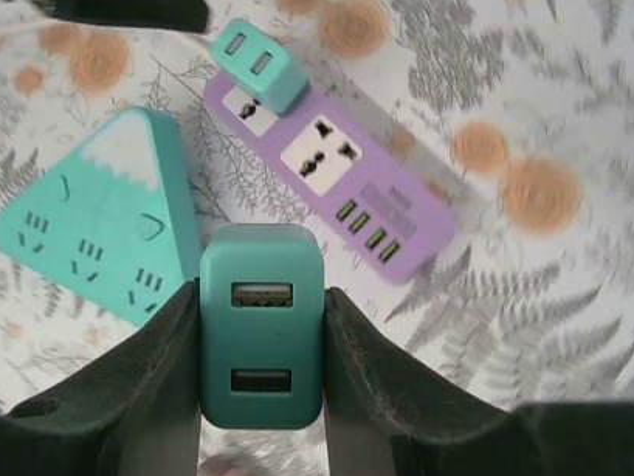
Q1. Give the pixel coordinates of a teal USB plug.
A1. (261, 363)

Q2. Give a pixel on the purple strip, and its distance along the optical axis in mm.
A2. (351, 183), 326 millimetres

